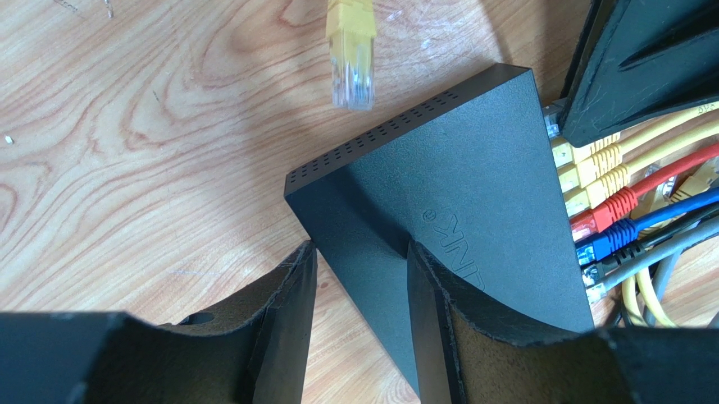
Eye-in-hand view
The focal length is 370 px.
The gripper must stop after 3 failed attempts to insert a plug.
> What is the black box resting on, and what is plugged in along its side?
The black box rests on a wood-grain surface, with network cables plugged in along its right side.
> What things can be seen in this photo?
A black box, several coloured network cables with clear plugs, black gripper fingers and a wood-grain surface are in view.
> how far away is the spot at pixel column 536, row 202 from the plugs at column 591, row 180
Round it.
About 0.03 m apart.
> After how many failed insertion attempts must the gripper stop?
It must stop after 3 failed attempts.
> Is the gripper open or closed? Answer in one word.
Open
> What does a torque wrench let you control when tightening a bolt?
How much turning force is applied
